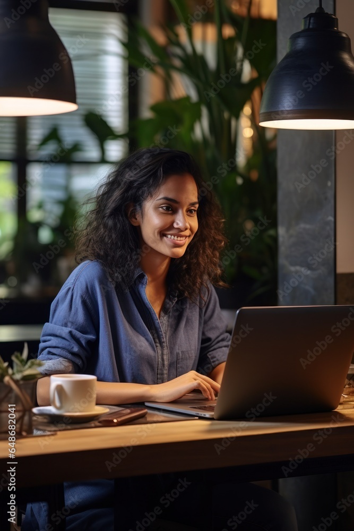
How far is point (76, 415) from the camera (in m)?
2.772
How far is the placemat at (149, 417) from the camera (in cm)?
278.5
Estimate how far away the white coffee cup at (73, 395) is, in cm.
278.2
